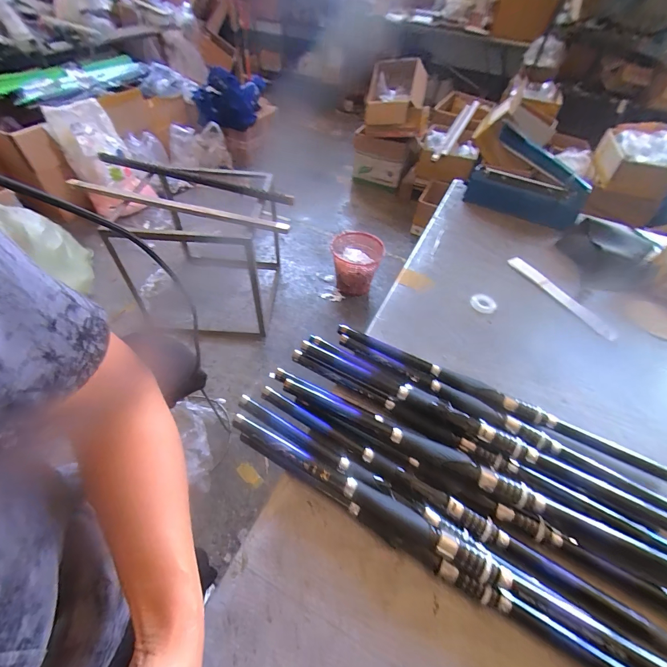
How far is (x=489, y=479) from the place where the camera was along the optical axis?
392 mm

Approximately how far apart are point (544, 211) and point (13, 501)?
106.6 centimetres

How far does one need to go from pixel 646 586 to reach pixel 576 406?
235mm

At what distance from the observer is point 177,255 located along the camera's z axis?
1.805m

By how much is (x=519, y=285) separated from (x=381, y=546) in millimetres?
598

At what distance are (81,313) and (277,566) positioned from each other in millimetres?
332

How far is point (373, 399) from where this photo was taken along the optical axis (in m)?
0.489

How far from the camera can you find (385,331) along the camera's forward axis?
593 millimetres

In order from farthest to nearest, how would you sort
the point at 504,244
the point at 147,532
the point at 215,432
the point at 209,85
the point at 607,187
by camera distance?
the point at 209,85 → the point at 607,187 → the point at 215,432 → the point at 504,244 → the point at 147,532

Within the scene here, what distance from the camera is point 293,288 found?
69.49 inches

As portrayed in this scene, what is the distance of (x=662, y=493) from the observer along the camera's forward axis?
0.427 m

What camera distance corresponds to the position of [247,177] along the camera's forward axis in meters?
1.468

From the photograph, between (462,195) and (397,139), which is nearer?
(462,195)

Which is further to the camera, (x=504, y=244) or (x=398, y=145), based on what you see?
(x=398, y=145)

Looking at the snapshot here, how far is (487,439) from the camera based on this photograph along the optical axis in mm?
425

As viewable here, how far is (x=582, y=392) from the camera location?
0.539 meters

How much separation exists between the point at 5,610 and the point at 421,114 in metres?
2.546

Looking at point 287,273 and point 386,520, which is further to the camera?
point 287,273

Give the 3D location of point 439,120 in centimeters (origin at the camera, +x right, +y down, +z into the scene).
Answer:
(74.7, -150.0, 226.2)

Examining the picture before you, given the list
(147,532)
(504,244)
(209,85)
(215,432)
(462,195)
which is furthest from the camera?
(209,85)

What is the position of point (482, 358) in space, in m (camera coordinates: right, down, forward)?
(0.264, 0.045, 0.572)

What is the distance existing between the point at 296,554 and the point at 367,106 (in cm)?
245.7

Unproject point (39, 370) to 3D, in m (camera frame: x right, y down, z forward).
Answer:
(-0.161, 0.020, 0.175)
